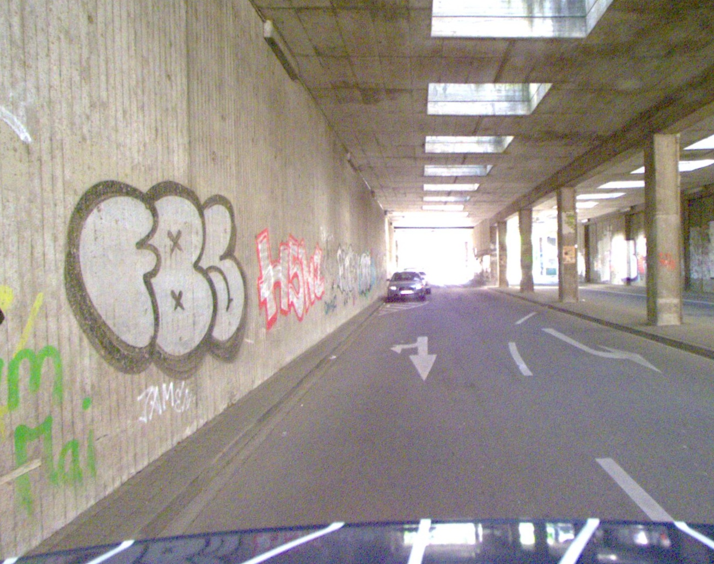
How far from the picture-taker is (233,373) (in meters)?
5.81

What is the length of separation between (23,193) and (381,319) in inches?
525

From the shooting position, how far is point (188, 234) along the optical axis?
4.83 m

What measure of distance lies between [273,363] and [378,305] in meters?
14.1

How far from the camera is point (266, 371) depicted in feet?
23.1

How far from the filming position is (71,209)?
3309 millimetres

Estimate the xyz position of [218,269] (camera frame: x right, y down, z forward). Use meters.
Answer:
(-1.40, -0.13, 5.47)

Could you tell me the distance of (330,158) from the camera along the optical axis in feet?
39.4

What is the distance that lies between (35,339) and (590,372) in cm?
674

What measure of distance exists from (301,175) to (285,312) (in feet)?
8.85

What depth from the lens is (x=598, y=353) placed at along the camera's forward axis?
854 cm

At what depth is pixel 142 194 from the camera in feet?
13.4

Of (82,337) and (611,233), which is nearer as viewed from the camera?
(82,337)

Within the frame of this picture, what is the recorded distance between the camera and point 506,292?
24865 mm

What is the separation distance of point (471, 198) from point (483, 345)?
594 inches

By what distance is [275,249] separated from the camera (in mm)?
7519

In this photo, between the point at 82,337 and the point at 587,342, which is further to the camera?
the point at 587,342

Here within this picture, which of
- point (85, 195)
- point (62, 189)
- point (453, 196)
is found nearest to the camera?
point (62, 189)

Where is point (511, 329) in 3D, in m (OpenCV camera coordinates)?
(3.92, 1.20, 12.08)

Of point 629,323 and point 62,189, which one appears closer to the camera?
point 62,189

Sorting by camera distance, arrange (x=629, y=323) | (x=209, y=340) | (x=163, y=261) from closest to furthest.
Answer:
(x=163, y=261)
(x=209, y=340)
(x=629, y=323)

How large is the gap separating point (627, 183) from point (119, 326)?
22450 millimetres

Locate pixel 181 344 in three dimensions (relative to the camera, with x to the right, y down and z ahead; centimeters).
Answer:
(-151, 55, 465)
